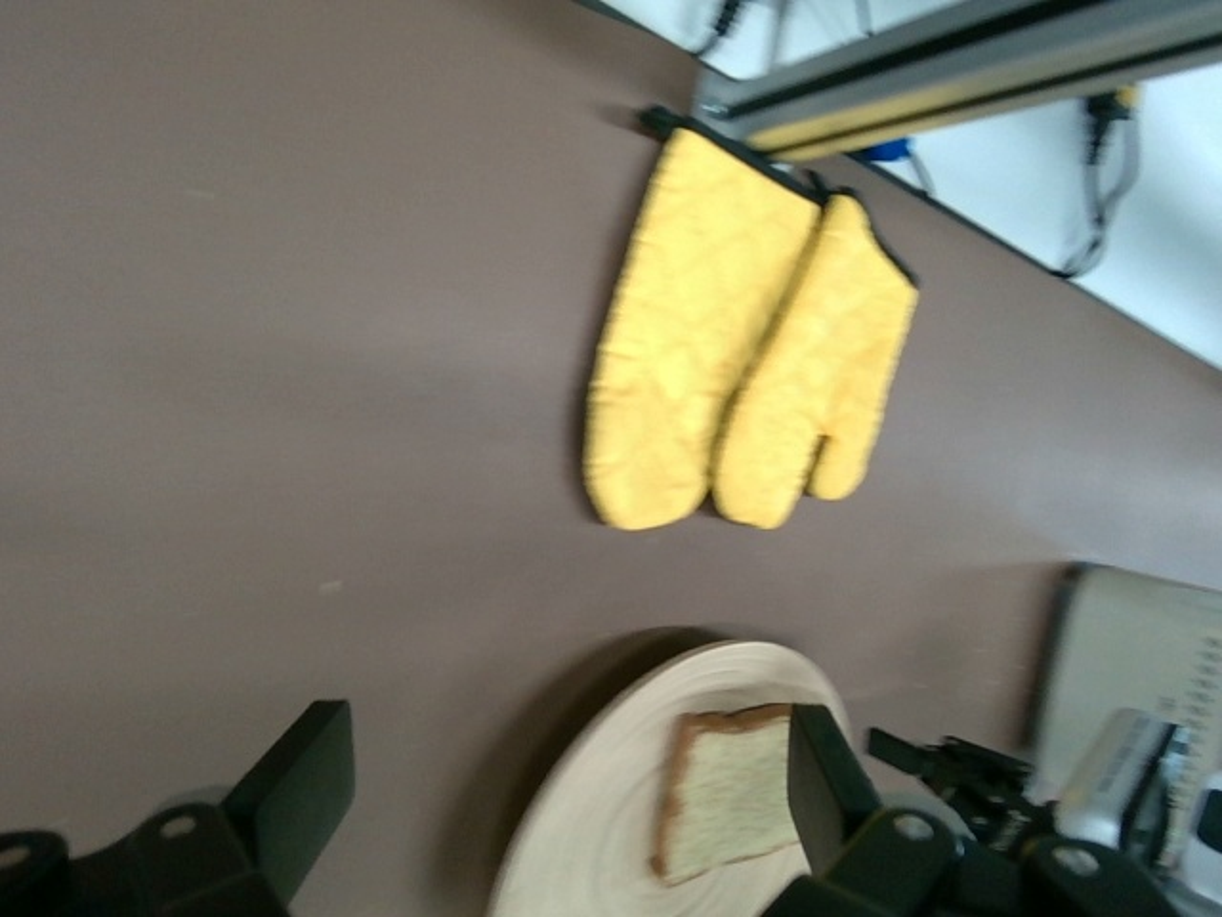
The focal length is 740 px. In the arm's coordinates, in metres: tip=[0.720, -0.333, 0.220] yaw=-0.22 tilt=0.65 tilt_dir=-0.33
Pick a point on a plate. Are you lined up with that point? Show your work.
Plate: pixel (583, 841)
Where the gripper would land, going straight down: (305, 547)
Error right in the image ≈ 0.136 m
Error up in the image ≈ -0.198 m
Image right, in the arm's axes = (cos(yaw), sin(yaw)) = (cos(-0.22), sin(-0.22)) = (0.976, -0.218)
Image up, in the arm's axes = (-sin(yaw), cos(yaw)) = (0.218, 0.976)
Move = error right × image right + error up × image up = 0.136 × (0.976, -0.218) + (-0.198) × (0.218, 0.976) = (0.090, -0.223) m
Goal = tip + move = (0.720, -0.333) + (0.090, -0.223) = (0.810, -0.556) m
Distance to move = √(0.090² + (-0.223)²) = 0.240 m
Lined up (within 0.02 m)? 0.240 ≥ 0.02, so no
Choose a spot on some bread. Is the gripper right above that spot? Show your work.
Bread: pixel (722, 812)
Where the gripper would land, going straight down: (305, 547)
Error right in the image ≈ 0.245 m
Error up in the image ≈ -0.222 m
Image right, in the arm's axes = (cos(yaw), sin(yaw)) = (cos(-0.22), sin(-0.22)) = (0.976, -0.218)
Image up, in the arm's axes = (-sin(yaw), cos(yaw)) = (0.218, 0.976)
Move = error right × image right + error up × image up = 0.245 × (0.976, -0.218) + (-0.222) × (0.218, 0.976) = (0.191, -0.270) m
Goal = tip + move = (0.720, -0.333) + (0.191, -0.270) = (0.911, -0.603) m
Distance to move = √(0.191² + (-0.270)²) = 0.331 m
Lined up (within 0.02 m)? 0.331 ≥ 0.02, so no
